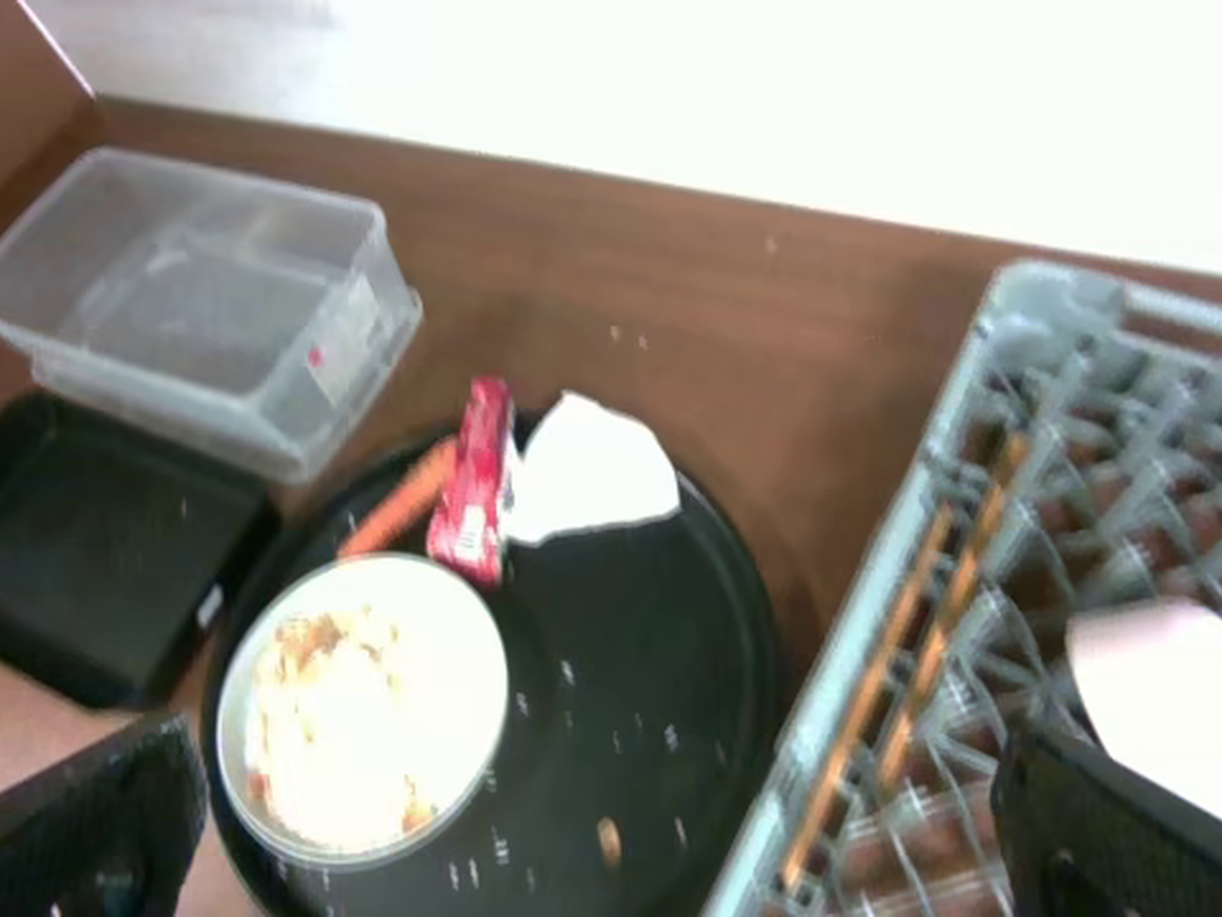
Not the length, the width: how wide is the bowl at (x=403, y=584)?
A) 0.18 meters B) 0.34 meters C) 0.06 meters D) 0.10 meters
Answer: A
